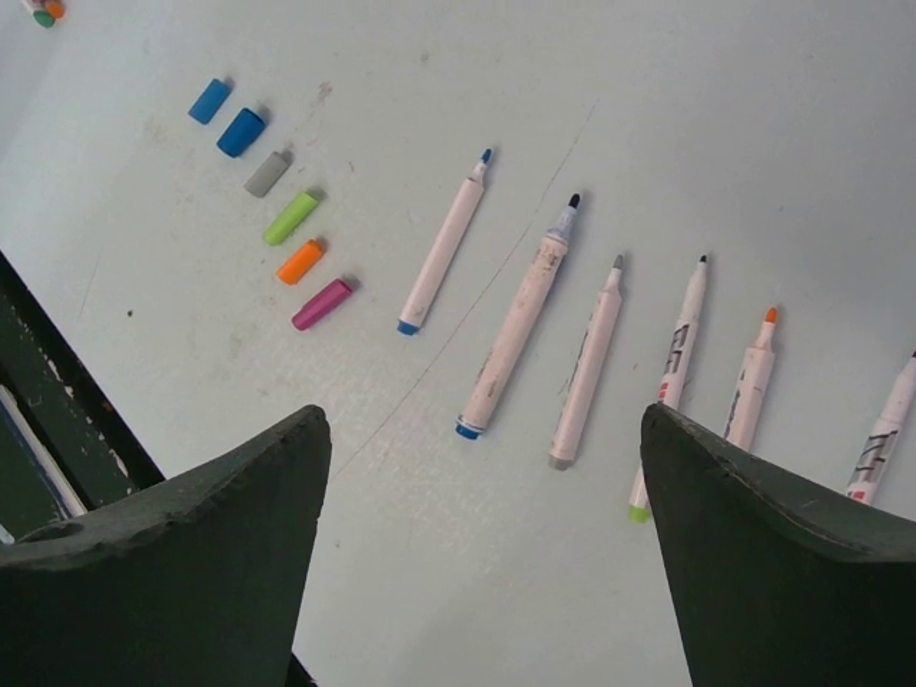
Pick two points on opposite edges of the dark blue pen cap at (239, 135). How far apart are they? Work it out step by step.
True size: about 3.3 cm
Edge pixels: (225, 154), (256, 114)
Size in pixels = sqrt((256 - 225)^2 + (154 - 114)^2) = 51 px
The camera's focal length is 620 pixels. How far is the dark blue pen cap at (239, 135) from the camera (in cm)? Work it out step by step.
Distance = focal length * true size / size in pixels = 620 * 3.3 / 51 = 40.1 cm
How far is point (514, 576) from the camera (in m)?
0.323
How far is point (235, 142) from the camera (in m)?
0.398
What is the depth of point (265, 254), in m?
0.396
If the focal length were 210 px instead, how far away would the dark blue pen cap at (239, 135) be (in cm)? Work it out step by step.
Distance = focal length * true size / size in pixels = 210 * 3.3 / 51 = 13.6 cm
